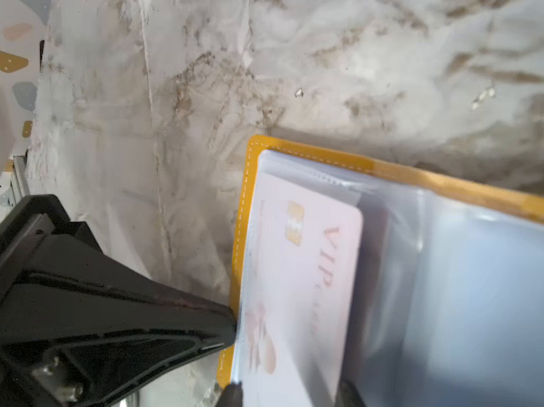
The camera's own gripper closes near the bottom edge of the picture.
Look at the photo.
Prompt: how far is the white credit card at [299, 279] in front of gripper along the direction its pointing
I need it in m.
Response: 0.026 meters ahead.

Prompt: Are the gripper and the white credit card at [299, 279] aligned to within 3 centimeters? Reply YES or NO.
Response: YES

